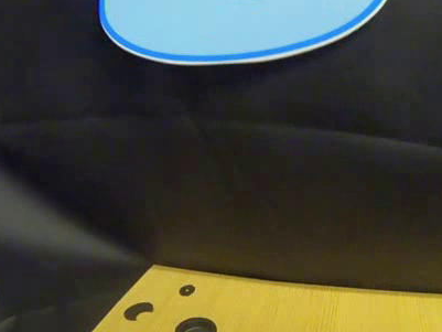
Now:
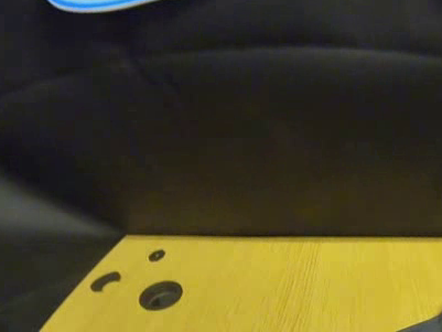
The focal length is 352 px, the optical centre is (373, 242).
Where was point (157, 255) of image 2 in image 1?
[187, 289]
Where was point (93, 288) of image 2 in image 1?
[126, 316]
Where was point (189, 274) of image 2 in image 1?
[220, 312]
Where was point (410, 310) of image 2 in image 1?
out of view
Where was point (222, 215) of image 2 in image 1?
[254, 262]
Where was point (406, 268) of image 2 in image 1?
[415, 322]
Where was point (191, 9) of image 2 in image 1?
[253, 80]
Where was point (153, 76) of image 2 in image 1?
[209, 136]
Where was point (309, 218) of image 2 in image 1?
[334, 272]
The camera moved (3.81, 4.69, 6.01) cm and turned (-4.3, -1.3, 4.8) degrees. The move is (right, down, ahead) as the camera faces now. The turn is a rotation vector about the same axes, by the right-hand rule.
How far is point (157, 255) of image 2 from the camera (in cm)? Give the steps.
Match in image 1: (187, 289)
Lens distortion: too large to triangulate
Depth by eye: about 41.4 cm
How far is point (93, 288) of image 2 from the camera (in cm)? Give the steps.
Match in image 1: (126, 316)
Lens distortion: too large to triangulate
Depth by eye: about 34.6 cm
